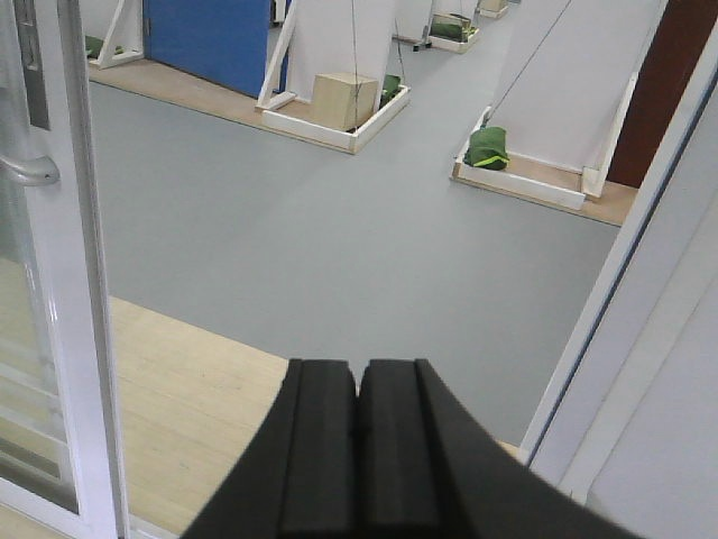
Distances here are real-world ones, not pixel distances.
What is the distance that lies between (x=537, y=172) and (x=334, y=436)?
309.9cm

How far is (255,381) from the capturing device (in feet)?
4.607

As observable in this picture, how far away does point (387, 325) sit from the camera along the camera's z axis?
1.713 m

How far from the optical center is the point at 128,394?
1.321 m

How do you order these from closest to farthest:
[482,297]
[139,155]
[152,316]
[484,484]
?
[484,484] → [152,316] → [482,297] → [139,155]

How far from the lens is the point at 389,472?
0.262 feet

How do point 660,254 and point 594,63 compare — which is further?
point 594,63

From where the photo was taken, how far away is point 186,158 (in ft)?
8.171

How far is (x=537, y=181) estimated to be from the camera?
9.431 ft

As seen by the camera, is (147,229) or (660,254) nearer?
(660,254)

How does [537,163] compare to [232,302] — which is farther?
[537,163]

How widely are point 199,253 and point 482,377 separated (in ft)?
3.300

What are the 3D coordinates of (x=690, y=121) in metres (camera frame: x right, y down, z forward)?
(0.237, -0.089, 0.394)

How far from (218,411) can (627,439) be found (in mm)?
996

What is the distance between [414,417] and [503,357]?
5.451 ft

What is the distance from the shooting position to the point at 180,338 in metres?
1.496

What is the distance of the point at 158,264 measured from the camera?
180.2 cm

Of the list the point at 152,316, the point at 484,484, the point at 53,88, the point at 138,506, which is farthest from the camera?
the point at 152,316

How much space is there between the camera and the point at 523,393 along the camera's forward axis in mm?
1553

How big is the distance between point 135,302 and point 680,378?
1.473 metres

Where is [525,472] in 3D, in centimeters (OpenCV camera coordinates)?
(2.4, 3.1, 7.7)

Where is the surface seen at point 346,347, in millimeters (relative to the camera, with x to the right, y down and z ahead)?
(-25, 287, 1595)

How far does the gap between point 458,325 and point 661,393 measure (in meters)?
1.289
